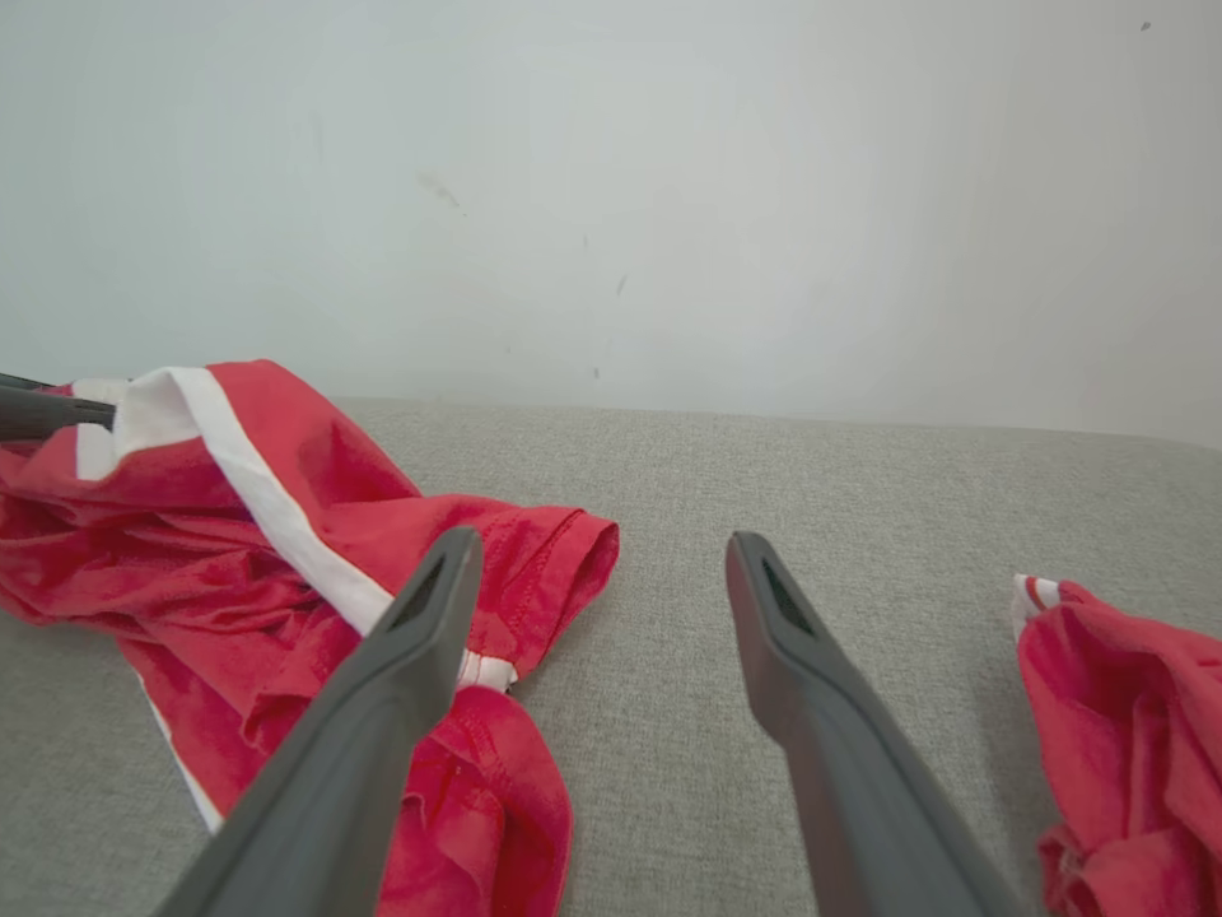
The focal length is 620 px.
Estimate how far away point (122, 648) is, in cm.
21.3
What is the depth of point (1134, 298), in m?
0.512
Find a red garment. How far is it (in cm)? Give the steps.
Pixel: (219, 524)
Opposite edges: (189, 786), (357, 428)
Size in the image = √((357 − 189)² + (786 − 428)²) = 395 px
Physical size ≈ 11.5 cm
Depth = focal length × physical size / size in the image = 620 × 11.5 / 395 = 18.1 cm
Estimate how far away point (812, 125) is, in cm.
47.9
